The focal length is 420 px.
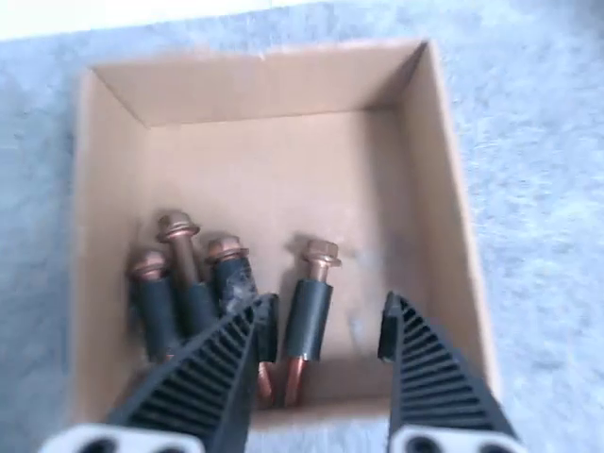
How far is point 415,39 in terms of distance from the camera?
18.7cm

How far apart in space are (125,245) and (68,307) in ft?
0.146

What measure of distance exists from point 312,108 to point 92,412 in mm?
167

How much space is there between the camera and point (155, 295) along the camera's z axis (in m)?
0.190

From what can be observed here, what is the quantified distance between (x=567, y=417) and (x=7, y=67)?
342mm

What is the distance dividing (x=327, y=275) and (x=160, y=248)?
83 mm

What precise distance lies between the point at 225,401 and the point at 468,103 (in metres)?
0.207

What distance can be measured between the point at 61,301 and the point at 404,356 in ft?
0.590

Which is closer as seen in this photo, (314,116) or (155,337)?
(155,337)

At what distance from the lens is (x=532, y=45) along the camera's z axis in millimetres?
244

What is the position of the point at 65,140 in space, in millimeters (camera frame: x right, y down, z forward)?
(-132, -46, 227)

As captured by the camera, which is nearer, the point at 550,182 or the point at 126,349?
the point at 126,349

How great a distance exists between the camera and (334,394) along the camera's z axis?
19.5 centimetres

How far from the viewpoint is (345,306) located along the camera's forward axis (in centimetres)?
20.5

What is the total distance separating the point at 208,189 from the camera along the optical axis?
0.221m

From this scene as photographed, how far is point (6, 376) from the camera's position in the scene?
19.7cm

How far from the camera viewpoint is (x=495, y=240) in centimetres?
21.6

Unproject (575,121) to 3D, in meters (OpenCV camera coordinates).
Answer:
(0.143, -0.058, 0.233)

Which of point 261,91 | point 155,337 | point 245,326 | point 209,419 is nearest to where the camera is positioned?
point 209,419

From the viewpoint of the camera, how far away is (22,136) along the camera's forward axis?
0.228 meters

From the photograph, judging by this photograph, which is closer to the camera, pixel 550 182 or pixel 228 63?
pixel 228 63

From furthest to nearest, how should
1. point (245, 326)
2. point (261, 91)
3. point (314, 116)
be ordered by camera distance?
1. point (314, 116)
2. point (261, 91)
3. point (245, 326)

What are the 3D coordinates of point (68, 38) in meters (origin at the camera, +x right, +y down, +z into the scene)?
(-0.140, -0.108, 0.243)
